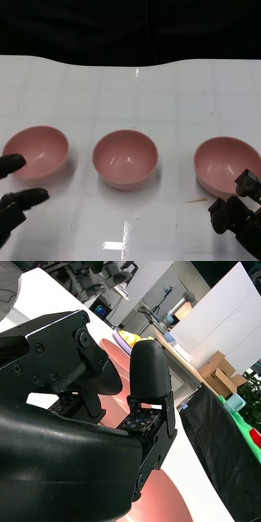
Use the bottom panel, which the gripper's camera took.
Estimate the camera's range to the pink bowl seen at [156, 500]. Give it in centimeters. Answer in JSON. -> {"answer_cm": 27.4}
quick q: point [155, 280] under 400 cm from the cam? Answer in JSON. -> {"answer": true}
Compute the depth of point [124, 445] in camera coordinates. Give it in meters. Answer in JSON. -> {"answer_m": 0.081}
